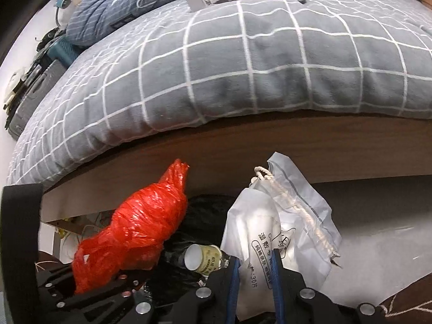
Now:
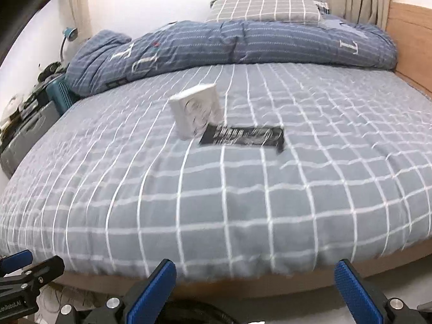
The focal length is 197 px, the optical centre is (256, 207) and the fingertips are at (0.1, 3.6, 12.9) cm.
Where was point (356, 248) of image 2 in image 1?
[408, 81]
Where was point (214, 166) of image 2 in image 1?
[230, 6]
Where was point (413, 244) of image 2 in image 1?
out of view
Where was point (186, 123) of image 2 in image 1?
[200, 1]
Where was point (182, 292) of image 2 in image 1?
[198, 179]
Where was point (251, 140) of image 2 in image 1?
out of view
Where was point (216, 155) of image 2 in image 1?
[232, 3]
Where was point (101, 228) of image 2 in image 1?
[99, 88]
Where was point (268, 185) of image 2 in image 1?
[293, 11]
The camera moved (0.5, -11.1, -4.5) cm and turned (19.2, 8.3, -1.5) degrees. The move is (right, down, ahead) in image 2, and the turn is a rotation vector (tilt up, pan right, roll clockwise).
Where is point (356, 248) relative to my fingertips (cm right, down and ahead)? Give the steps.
Same point in image 1: (408, 81)
Lens distortion: too large to triangulate
Depth by eye ≈ 20.3 cm
Right of the camera ≈ 11.5 cm
Down from the camera ≈ 4.6 cm
From the fingertips = (right, down, depth) - fingertips = (11.5, 4.6, 20.3) - (0.1, 3.6, 12.9) = (11.4, 1.0, 7.4) cm
If I closed now, would that point be between the fingertips? no
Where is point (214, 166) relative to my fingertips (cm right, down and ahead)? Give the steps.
Same point in image 1: (230, 6)
Lens distortion: too large to triangulate
Depth by eye ≈ 22.2 cm
Right of the camera ≈ -4.9 cm
Down from the camera ≈ -4.8 cm
From the fingertips = (right, down, depth) - fingertips = (-4.9, -4.8, 22.2) - (0.1, 3.6, 12.9) = (-5.0, -8.4, 9.3) cm
If I closed now, would that point be between the fingertips? no
